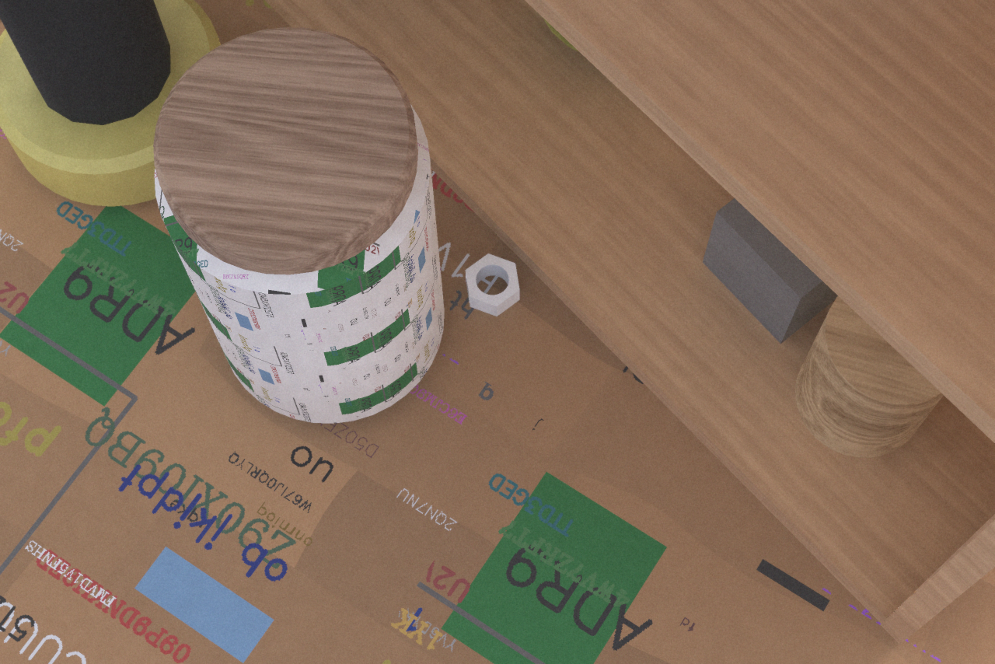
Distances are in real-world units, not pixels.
Distance (the point at column 703, row 661, the point at column 570, row 71):
9.4 inches.
depth of the nut at column 491, row 269:
23.9 inches.
the jar at column 305, row 220 depth value:
18.0 inches.
the point at column 207, row 564 distance to camera:
22.4 inches.
the point at column 205, row 7 depth (from camera):
25.9 inches.
camera-to-point at column 393, row 416 distance:
23.2 inches.
depth of the point at column 944, row 550:
22.1 inches.
the point at column 703, row 661 depth from viewpoint:
21.9 inches.
